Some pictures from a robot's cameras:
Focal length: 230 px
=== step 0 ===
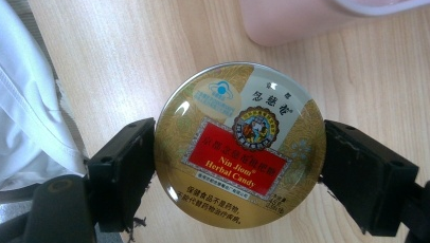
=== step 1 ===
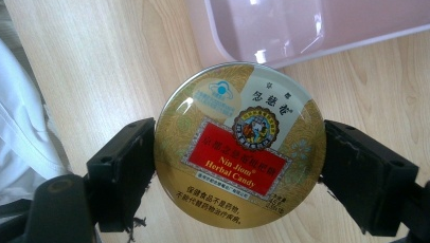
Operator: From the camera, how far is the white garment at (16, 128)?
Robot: Approx. 10.9 inches
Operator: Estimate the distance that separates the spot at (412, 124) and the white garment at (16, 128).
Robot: Approx. 19.5 inches
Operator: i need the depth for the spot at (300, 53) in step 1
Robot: Approx. 10.2 inches
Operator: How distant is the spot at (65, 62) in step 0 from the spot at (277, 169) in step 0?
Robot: Approx. 7.9 inches
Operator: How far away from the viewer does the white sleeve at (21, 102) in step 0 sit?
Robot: Approx. 9.5 inches
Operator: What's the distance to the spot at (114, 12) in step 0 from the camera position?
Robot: Approx. 7.5 inches
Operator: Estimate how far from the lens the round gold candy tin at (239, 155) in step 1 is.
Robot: Approx. 3.3 inches
